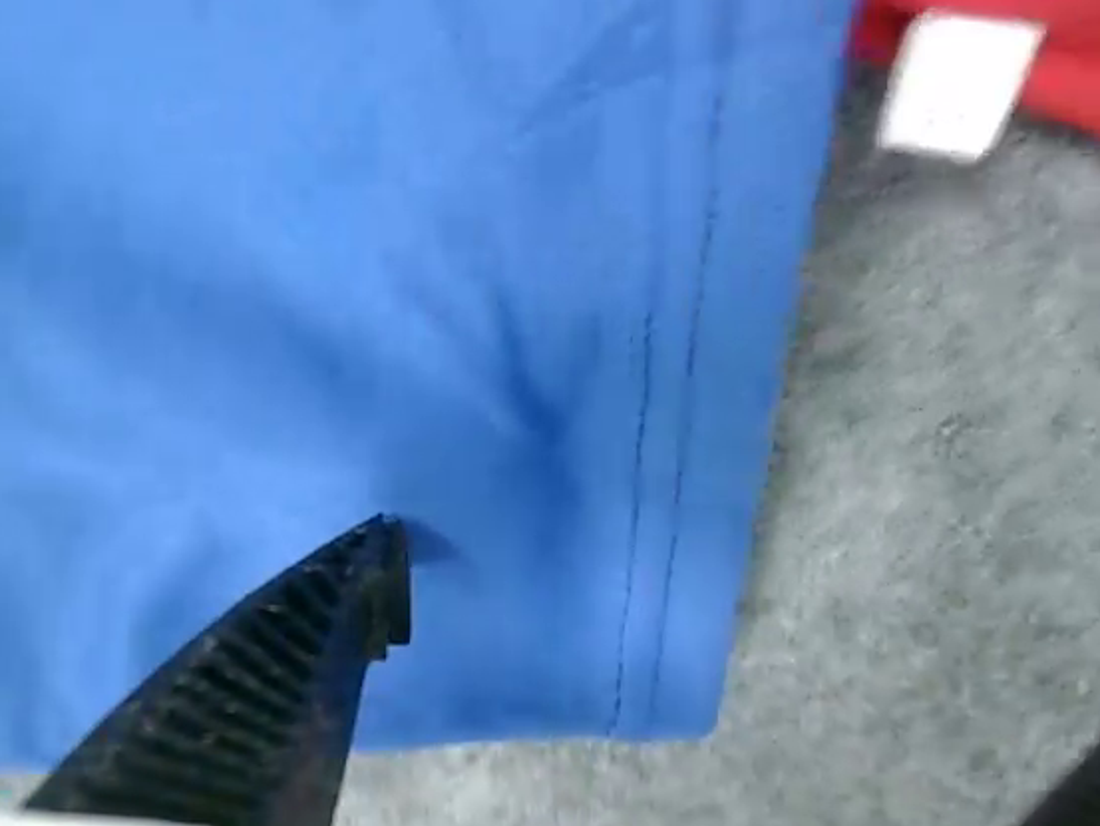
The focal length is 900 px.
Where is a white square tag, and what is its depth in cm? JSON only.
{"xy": [963, 80], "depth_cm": 11.1}
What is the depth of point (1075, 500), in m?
0.150
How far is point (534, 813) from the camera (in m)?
0.173
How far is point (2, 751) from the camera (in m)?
0.162
